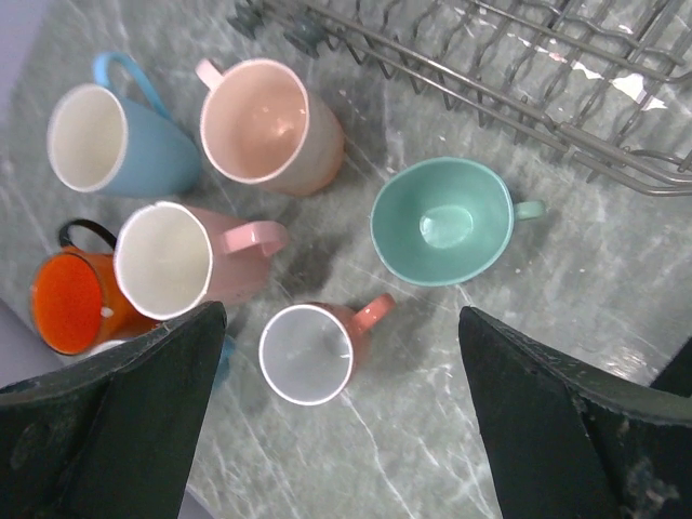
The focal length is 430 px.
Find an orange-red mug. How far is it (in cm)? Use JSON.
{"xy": [75, 303], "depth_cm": 38.9}
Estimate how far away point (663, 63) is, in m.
0.295
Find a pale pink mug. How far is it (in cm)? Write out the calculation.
Location: (180, 260)
Edge pixels: (115, 252), (265, 280)
Size in the image = sqrt((265 - 115)^2 + (280 - 252)^2) = 153 px
True size ≈ 11.5 cm
Depth = focal length * true size / size in the image = 430 * 11.5 / 153 = 32.3 cm
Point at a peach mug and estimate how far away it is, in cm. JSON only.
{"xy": [271, 124], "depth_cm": 37.1}
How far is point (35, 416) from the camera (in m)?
0.061
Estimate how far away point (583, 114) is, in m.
0.305
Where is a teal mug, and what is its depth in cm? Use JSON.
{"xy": [441, 222], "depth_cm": 34.2}
